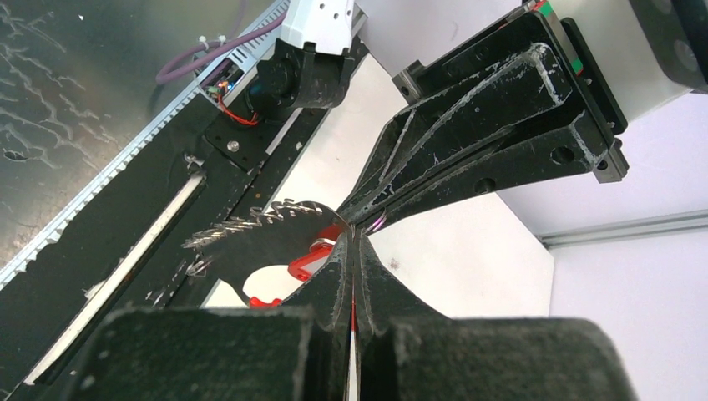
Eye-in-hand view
The surface at (148, 128) appears at a camera distance of 395 mm.
Of the two, the surface at (90, 129) and the surface at (639, 141), the one nearest the camera is the surface at (90, 129).
The segment joining the surface at (90, 129) and the surface at (148, 128) has a length of 53 mm.
The distance from the camera to the surface at (563, 175) is 138 mm.
Between the surface at (88, 102) and the surface at (238, 271), the object deeper in the scene is the surface at (88, 102).
From the lens, the surface at (589, 231) is about 875 mm away.
The surface at (88, 102) and the surface at (563, 175) sit about 431 mm from each other.
Measured point to point, the surface at (589, 231) and the surface at (238, 271) are 912 mm apart.
